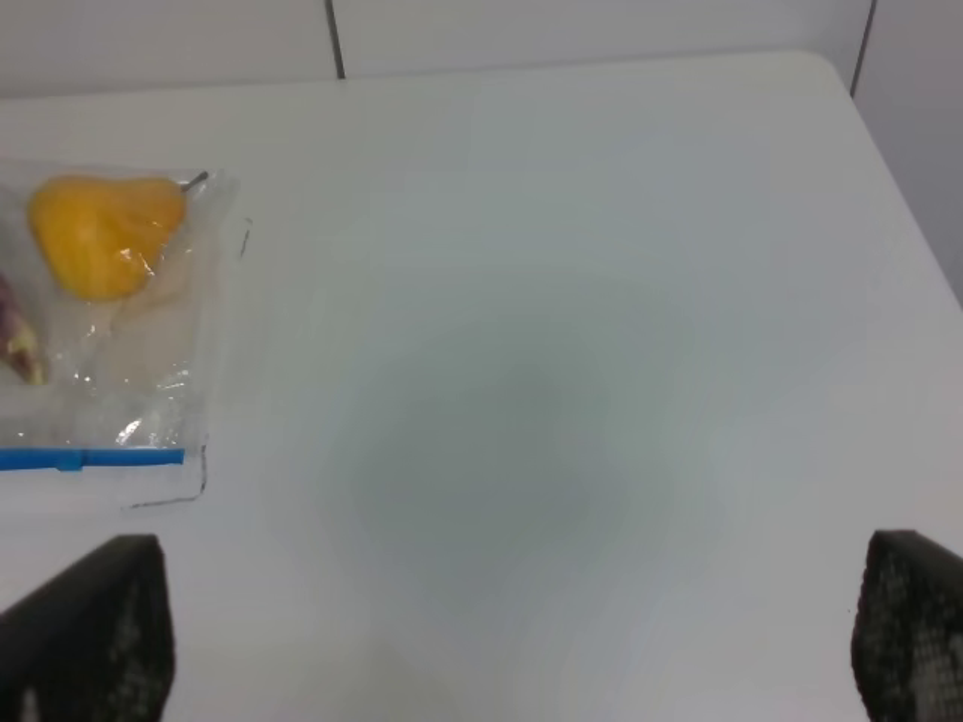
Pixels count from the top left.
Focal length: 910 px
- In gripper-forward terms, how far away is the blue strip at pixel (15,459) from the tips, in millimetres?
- About 286 millimetres along the axis.
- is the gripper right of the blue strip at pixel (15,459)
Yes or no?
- Yes.
